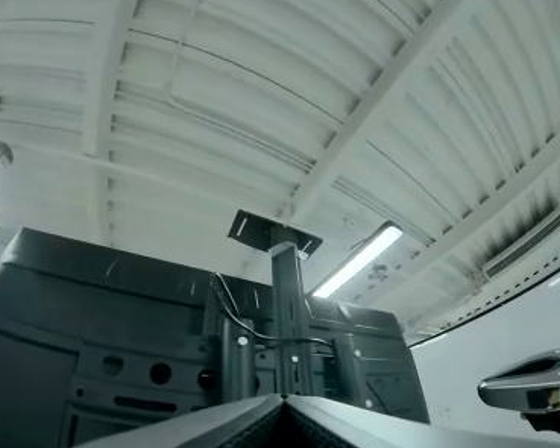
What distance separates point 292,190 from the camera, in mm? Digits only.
1867

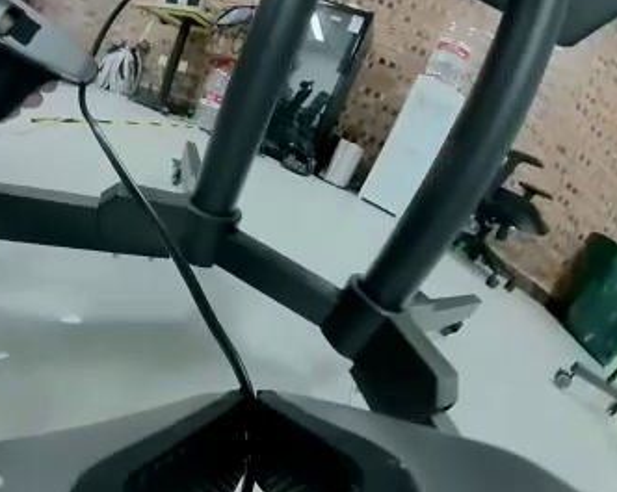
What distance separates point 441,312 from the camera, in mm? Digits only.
414

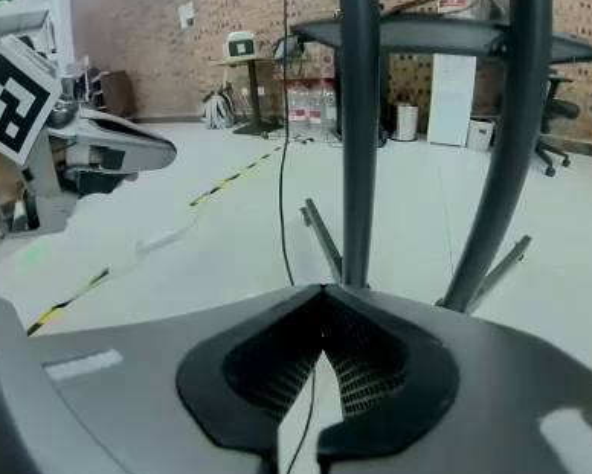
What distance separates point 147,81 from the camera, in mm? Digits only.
2985

